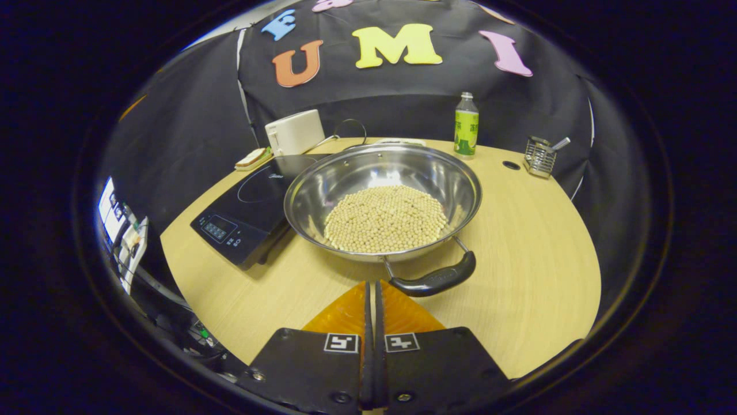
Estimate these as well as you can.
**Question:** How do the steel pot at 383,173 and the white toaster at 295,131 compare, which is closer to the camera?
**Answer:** The steel pot

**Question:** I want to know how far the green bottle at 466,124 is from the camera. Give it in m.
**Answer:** About 0.370 meters

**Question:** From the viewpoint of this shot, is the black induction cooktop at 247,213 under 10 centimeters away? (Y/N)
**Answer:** N

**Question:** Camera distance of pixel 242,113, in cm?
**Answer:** About 64.7 centimeters

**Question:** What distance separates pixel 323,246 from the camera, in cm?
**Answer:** About 15.5 centimeters

